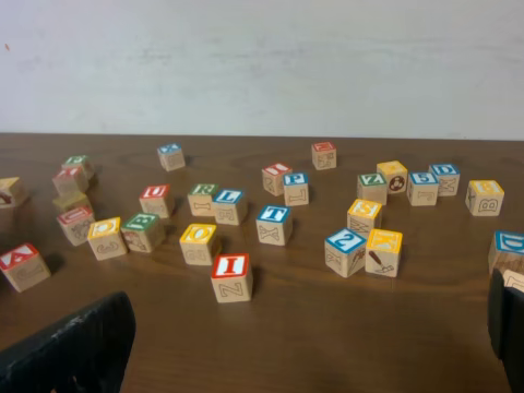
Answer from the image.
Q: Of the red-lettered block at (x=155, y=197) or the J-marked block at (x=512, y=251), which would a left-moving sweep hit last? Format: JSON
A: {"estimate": "the red-lettered block"}
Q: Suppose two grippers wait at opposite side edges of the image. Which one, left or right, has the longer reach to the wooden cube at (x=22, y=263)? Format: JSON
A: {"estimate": "right"}
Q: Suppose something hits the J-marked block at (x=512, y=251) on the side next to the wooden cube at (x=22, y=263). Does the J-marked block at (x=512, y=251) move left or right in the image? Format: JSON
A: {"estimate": "right"}
